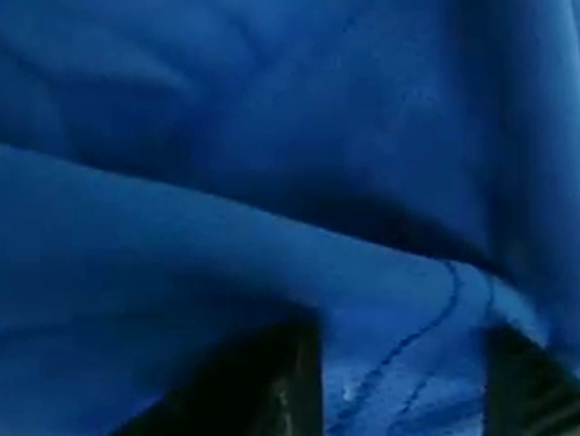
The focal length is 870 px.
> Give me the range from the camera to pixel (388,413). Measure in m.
0.143 m
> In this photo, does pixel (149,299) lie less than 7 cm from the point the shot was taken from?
no
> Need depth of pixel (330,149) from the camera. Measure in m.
0.137 m
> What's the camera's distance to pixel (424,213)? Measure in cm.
13.8 cm
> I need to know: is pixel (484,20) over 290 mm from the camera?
no
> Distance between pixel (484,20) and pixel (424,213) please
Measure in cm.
3.1 cm
